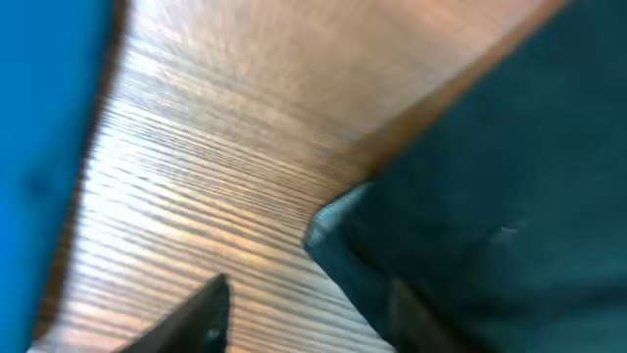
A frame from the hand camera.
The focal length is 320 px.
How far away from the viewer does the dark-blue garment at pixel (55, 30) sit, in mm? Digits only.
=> 115
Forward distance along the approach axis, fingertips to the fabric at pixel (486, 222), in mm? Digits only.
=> 88
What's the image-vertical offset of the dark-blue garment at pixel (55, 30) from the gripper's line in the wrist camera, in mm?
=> up by 69
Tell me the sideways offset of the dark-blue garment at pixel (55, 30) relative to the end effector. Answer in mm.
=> left by 94
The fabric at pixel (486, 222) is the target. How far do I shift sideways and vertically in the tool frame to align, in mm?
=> right by 104 and down by 35
